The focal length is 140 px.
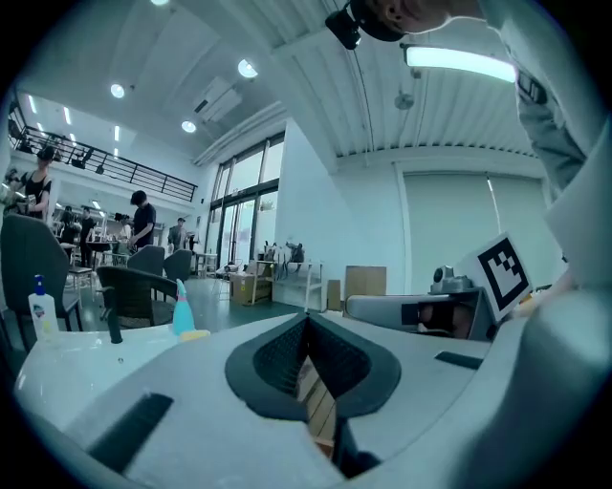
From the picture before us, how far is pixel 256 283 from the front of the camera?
7.397 feet

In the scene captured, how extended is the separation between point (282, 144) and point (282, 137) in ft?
1.134

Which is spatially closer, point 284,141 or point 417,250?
point 417,250

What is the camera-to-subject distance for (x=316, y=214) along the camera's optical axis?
2.507 meters

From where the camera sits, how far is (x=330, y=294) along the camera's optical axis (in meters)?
2.162

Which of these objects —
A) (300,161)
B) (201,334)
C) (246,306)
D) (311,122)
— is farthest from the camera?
(300,161)

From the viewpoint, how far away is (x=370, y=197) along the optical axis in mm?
2140

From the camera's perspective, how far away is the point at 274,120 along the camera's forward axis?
10.885 feet

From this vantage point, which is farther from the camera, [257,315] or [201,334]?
[257,315]

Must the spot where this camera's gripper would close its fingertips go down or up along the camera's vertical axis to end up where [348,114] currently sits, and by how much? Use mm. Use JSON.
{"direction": "up", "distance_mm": 1709}

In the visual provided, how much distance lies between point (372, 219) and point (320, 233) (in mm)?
869

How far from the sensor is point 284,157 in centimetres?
303.7

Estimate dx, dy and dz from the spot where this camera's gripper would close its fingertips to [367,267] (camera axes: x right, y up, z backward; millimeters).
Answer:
(913, -337, -1907)

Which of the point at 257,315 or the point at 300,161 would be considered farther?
the point at 300,161

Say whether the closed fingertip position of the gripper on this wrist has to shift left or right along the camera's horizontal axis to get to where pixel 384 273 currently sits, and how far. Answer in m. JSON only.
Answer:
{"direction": "right", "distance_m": 1.137}

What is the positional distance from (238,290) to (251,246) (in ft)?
4.939

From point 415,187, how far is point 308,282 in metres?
2.245

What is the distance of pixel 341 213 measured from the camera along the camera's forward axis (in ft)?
7.593

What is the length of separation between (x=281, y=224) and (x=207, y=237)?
11.173 feet

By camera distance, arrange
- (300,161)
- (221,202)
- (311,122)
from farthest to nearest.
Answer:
1. (221,202)
2. (300,161)
3. (311,122)

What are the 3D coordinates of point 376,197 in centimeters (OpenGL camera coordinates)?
(112.5, 70.7, -210.2)

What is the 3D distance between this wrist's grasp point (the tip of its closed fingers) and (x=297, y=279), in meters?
2.173

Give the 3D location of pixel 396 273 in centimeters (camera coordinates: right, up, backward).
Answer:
(130.8, -46.2, -185.0)

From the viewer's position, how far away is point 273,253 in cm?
198.6

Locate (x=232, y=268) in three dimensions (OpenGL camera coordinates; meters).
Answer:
(-1.336, -0.504, -2.472)

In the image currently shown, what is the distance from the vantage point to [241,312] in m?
1.776

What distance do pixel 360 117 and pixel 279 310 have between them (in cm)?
293.7
